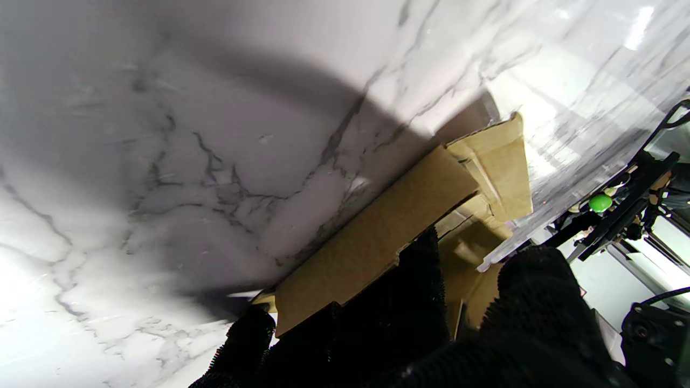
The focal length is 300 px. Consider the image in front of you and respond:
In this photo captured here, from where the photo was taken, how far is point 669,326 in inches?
8.48

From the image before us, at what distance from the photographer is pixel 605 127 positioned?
0.849 ft

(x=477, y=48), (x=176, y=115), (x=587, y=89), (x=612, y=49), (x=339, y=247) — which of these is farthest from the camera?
(x=587, y=89)

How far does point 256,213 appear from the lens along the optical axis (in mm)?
97

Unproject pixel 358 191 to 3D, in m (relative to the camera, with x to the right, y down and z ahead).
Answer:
(0.007, -0.002, 0.109)

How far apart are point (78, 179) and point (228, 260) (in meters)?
0.058

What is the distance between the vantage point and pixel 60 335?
92mm

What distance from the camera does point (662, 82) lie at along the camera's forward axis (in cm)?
24.7

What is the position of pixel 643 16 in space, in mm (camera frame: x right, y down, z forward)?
(141, -83, 132)

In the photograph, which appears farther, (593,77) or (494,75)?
(593,77)

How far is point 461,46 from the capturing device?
0.086 metres

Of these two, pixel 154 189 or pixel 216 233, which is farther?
pixel 216 233

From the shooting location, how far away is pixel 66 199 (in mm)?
60

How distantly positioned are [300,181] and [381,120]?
3.2cm

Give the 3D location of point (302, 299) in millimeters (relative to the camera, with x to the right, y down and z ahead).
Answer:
(-14, 39, 113)

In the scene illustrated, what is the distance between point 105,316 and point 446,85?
13.6 cm

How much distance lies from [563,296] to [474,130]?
0.238 ft

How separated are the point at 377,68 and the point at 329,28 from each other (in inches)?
0.73

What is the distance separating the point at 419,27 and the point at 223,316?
0.472 ft

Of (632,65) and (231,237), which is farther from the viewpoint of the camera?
(632,65)

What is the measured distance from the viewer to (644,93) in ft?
0.795

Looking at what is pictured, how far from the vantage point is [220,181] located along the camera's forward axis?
0.256ft

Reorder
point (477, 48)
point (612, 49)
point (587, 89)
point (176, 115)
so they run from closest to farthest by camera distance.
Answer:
point (176, 115)
point (477, 48)
point (612, 49)
point (587, 89)
